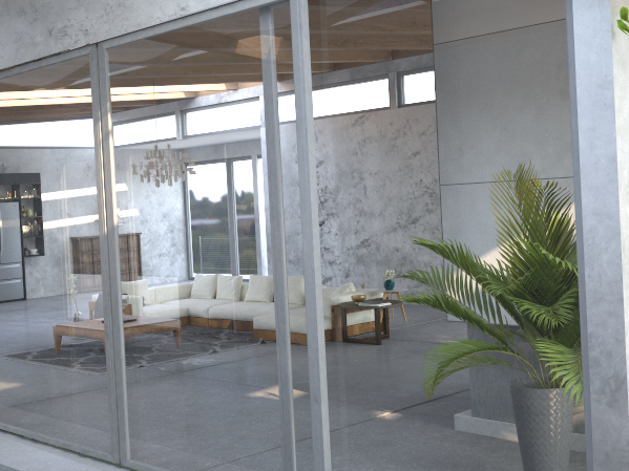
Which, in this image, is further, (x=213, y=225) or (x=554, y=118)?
(x=213, y=225)

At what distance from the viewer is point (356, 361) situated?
4.63 metres

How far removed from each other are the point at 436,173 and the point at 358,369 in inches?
42.3

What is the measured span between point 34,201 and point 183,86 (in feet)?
6.16

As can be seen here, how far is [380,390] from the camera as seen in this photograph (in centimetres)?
453

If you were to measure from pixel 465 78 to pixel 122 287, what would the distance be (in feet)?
9.09

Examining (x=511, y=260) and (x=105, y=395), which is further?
(x=105, y=395)

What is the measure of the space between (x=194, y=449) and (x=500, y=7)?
305 cm

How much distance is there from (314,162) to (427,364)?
3.76 ft

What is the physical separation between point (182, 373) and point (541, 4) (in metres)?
2.95

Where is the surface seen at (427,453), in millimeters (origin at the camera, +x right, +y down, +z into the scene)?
(522, 1009, 4358)

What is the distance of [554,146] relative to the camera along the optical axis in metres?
3.81

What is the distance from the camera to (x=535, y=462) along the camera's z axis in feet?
13.0

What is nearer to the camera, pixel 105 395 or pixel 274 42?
pixel 274 42

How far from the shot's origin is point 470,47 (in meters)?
4.06

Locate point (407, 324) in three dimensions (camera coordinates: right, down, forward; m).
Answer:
(0.43, 0.42, 4.39)

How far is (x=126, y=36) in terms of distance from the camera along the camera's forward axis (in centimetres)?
565

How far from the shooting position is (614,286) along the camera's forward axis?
141 inches

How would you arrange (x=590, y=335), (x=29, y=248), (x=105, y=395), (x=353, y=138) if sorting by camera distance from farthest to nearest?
(x=29, y=248) > (x=105, y=395) > (x=353, y=138) > (x=590, y=335)

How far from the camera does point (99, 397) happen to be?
6112 mm

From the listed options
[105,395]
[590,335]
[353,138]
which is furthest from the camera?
[105,395]

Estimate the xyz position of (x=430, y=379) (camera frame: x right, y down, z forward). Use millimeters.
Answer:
(527, 659, 4320)

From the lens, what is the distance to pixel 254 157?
194 inches
